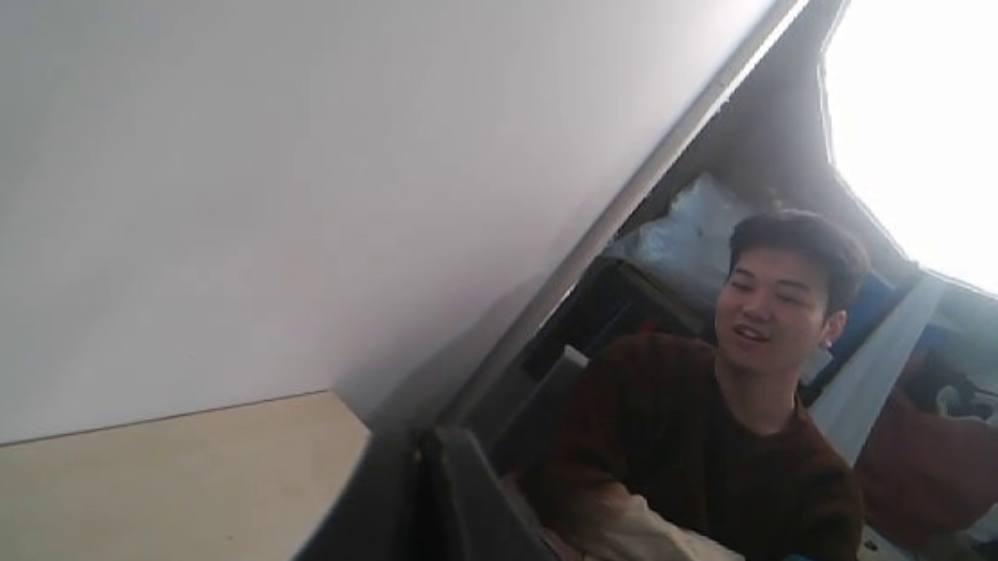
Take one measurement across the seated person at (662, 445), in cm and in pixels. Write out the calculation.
Physical size ≈ 42.1 cm
Edge pixels: (552, 445), (830, 445)
Size in the image = 830 - 552 = 278 px
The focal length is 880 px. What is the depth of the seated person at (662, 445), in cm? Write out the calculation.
Distance from the camera = focal length * physical size / size in the image = 880 * 42.1 / 278 = 133.3 cm
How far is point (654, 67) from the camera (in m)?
1.22
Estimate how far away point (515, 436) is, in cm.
148.9
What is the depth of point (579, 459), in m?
1.32
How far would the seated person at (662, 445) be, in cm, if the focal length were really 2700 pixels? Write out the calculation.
Distance from the camera = focal length * physical size / size in the image = 2700 * 42.1 / 278 = 408.9 cm
